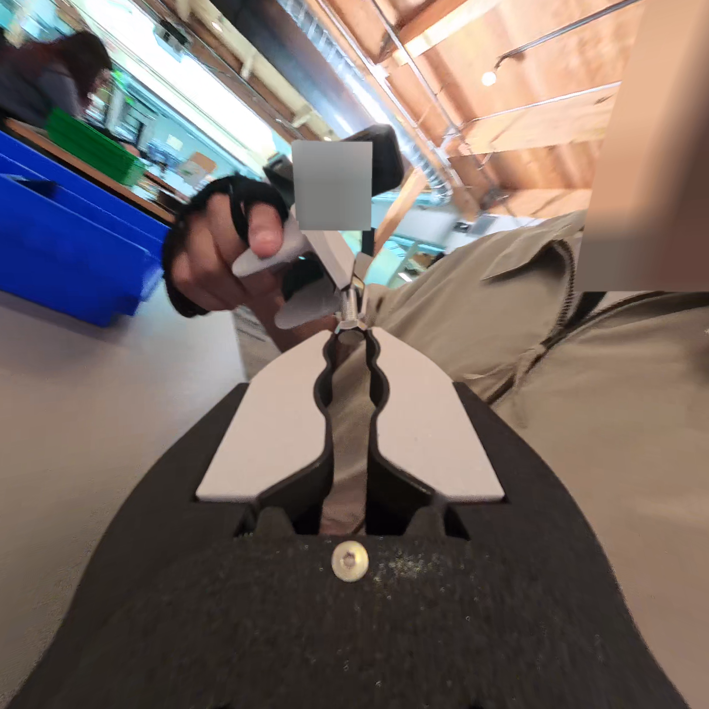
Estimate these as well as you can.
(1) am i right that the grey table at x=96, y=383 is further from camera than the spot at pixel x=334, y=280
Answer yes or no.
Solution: Yes
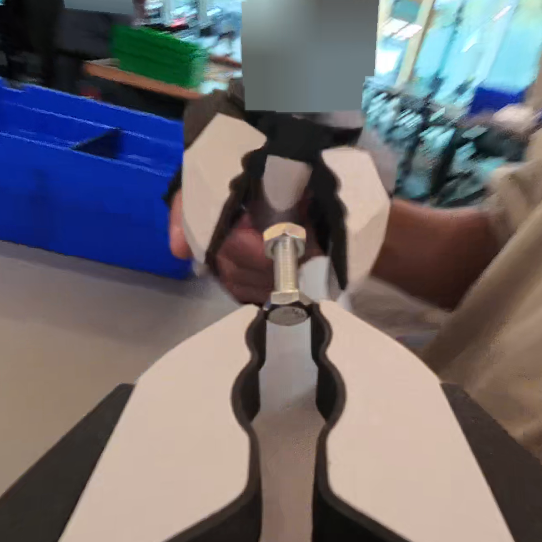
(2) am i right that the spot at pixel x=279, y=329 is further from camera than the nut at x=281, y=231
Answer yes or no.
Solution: Yes
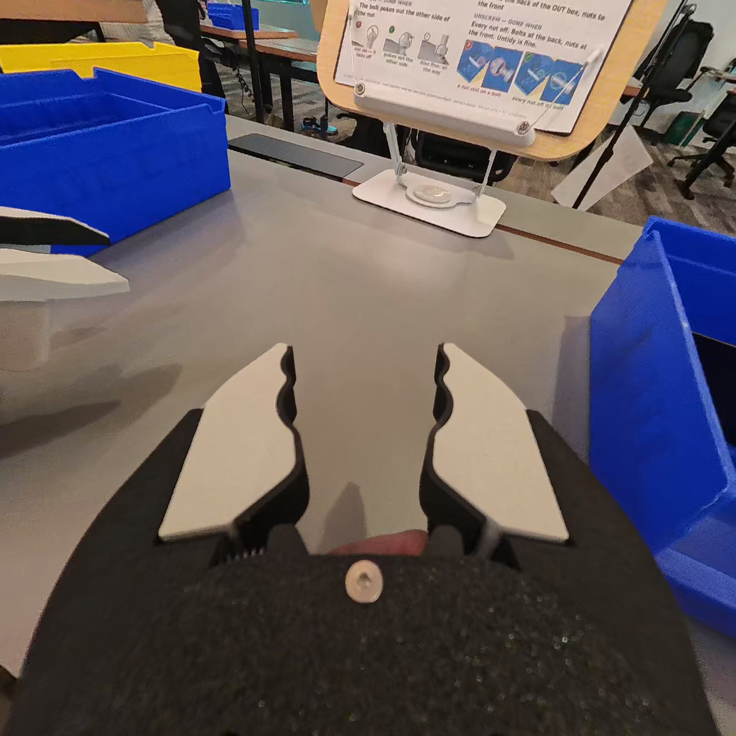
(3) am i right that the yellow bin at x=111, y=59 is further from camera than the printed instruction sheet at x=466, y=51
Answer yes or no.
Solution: Yes
